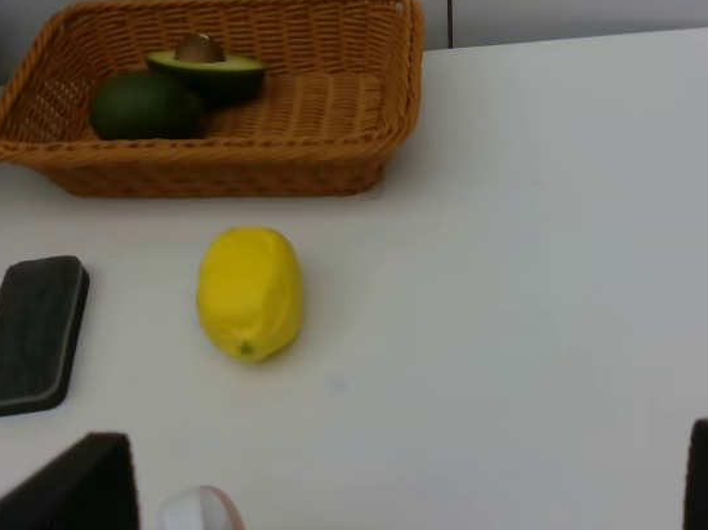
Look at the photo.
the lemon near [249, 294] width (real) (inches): 2
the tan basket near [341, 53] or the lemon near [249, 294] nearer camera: lemon
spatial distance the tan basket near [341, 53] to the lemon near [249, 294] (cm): 28
